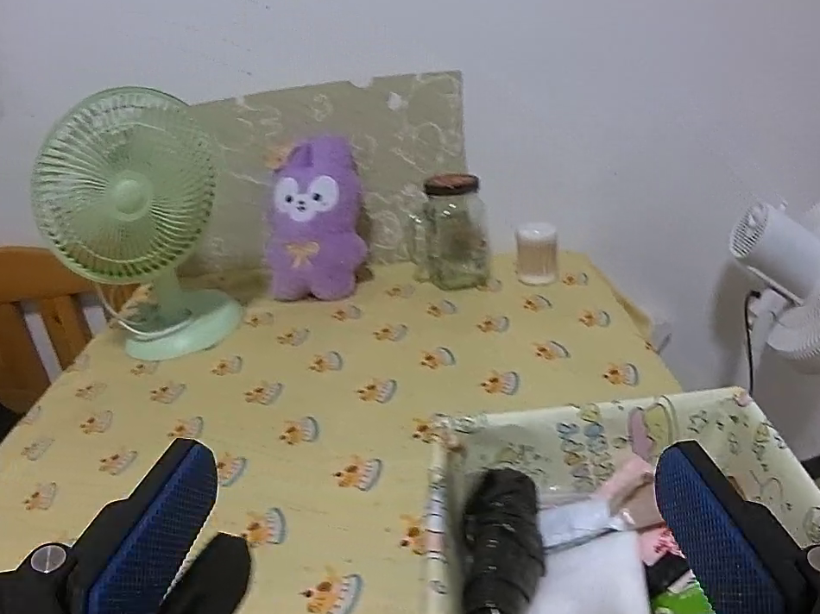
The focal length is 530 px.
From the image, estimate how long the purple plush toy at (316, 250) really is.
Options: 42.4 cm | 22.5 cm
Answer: 22.5 cm
